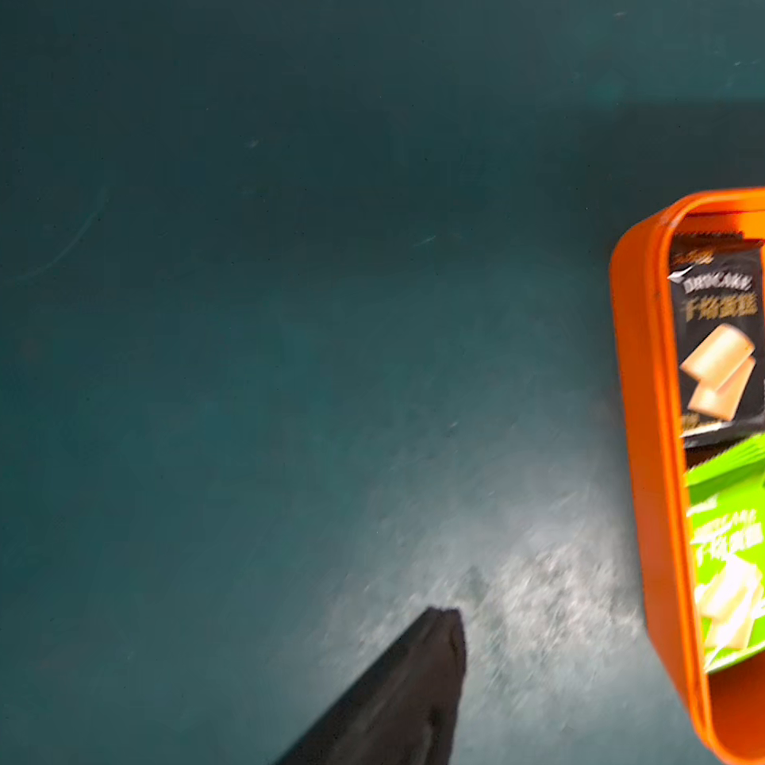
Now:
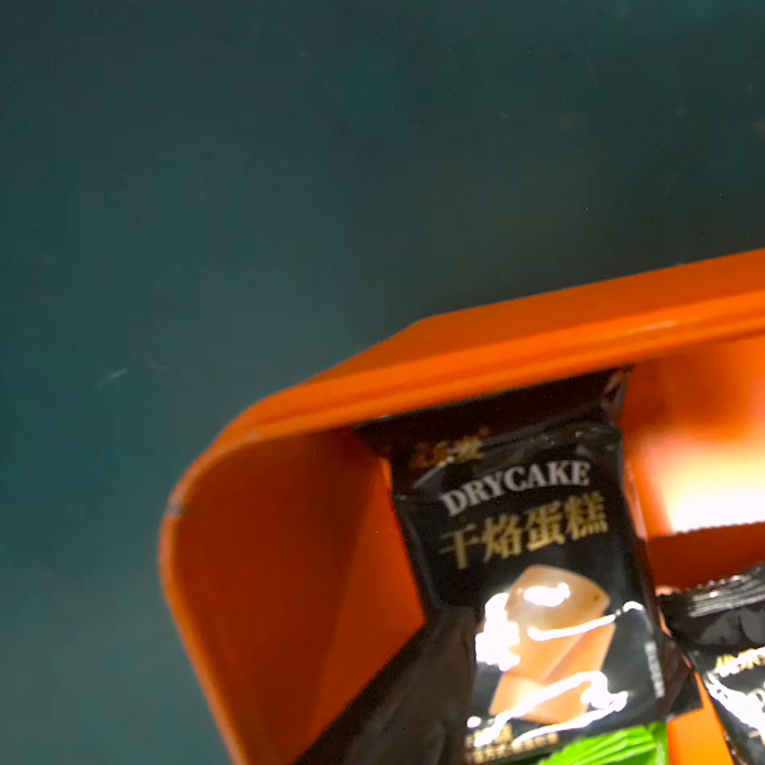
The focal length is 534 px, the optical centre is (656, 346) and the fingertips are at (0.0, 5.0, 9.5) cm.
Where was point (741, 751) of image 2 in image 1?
out of view
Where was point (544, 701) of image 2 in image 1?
[716, 403]
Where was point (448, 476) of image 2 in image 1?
[687, 275]
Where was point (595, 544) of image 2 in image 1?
[749, 319]
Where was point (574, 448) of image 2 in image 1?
[745, 268]
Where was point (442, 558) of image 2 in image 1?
[684, 316]
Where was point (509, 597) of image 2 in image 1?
[708, 339]
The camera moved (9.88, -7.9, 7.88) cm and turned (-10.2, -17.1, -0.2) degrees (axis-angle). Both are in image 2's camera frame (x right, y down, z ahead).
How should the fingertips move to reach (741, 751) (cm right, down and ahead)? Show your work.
Same point in image 1: out of view, so can't triangulate
Depth by eye ≈ 12.3 cm
Right of the camera ≈ 2.0 cm
Down from the camera ≈ 8.8 cm
From the fingertips = (right, down, depth) - fingertips = (2.0, 8.8, 12.3) - (0.0, 5.0, 9.5) = (2.0, 3.8, 2.8) cm
Would the fingertips close on that exact spot? no
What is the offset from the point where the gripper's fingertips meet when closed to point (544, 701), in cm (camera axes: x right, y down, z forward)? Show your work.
Same point in image 1: (716, 403)
Lens distortion: small
Without the rotation = (716, 403) rotated by (10.2, 17.1, 0.2) degrees = (888, 308)
Shift in y = 308 - 701 = -393 px
Pixels from centre = 308 - 346 = -38 px
Depth = (focal length * move down - pixels from centre * move ahead) / shift = (534 * (-7.9) - (-38) * 7.88) / (-393) = (-4218.6 - (-299.44)) / (-393) = -3919.16 / (-393) = 10.0 cm
Right of the camera ≈ -2.1 cm
Down from the camera ≈ 6.2 cm
From the fingertips = (right, down, depth) - fingertips = (-2.1, 6.2, 10.0) - (0.0, 5.0, 9.5) = (-2.1, 1.2, 0.5) cm
Would the fingertips close on that exact spot? maybe
